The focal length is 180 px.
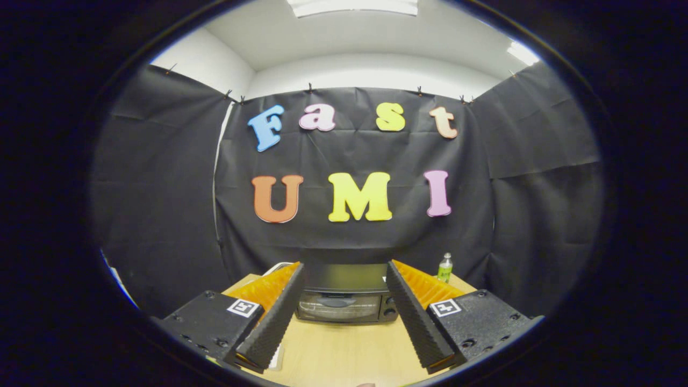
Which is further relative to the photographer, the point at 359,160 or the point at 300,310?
the point at 359,160

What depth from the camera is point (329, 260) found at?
94.2cm

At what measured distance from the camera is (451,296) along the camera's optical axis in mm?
77

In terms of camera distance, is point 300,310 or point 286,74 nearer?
point 300,310

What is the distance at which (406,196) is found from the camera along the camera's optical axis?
1.012 m

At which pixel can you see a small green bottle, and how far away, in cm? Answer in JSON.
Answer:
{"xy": [444, 267], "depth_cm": 62.1}

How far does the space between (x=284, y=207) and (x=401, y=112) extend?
1.114 m

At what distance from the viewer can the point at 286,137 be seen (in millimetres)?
1079

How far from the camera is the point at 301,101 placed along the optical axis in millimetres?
1119

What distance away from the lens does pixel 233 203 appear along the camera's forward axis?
971 millimetres

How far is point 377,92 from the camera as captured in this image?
112.0 cm

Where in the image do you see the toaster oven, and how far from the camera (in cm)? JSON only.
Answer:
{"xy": [344, 294], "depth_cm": 43.0}

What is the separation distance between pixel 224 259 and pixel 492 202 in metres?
1.960

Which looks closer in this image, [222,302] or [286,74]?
[222,302]

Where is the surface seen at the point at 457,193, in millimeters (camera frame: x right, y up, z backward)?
(714, 52, -1001)

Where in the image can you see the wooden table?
[344,349]

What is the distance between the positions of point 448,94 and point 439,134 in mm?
674

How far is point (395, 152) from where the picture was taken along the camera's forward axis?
3.502ft

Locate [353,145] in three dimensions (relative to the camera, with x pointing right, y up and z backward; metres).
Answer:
(0.035, 0.397, -1.063)

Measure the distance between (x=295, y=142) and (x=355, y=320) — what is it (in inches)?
45.24
